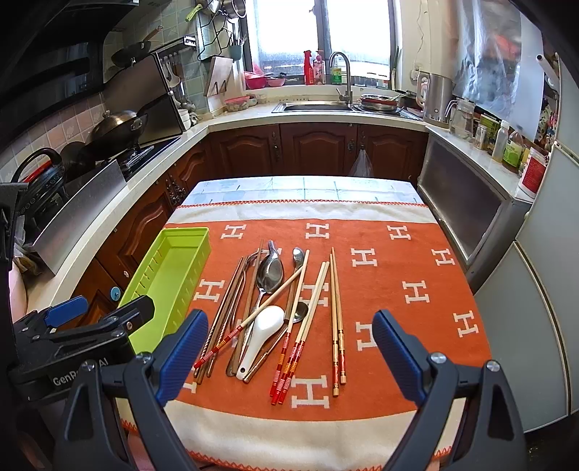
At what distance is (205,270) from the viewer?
0.387 m

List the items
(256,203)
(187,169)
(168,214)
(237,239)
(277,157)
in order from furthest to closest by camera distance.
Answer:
(277,157) > (187,169) > (168,214) > (256,203) > (237,239)

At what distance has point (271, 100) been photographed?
1.240m

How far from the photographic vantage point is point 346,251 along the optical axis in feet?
1.311

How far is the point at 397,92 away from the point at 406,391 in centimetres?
156.3

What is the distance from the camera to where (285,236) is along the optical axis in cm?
43.6

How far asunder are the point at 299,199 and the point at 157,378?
0.508 m

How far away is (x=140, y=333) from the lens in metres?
0.290

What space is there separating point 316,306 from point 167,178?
67.0 centimetres

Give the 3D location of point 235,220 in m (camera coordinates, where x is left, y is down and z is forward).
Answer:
(0.122, -0.065, 0.484)

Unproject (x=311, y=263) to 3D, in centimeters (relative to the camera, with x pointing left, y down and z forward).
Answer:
(-3.6, 2.4, 38.5)

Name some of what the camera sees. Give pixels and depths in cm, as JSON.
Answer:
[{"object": "large stainless steel spoon", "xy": [270, 272], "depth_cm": 35.0}, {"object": "orange woven cloth", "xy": [379, 290], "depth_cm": 33.4}, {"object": "white ceramic soup spoon", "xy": [264, 326], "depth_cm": 28.6}]

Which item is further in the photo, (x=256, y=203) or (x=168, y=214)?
(x=168, y=214)

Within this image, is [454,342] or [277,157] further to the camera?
[277,157]

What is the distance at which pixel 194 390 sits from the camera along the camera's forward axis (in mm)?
234

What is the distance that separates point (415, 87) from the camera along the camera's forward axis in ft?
3.368

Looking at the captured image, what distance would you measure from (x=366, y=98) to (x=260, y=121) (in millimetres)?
607

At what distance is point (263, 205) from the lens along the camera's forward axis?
520 millimetres
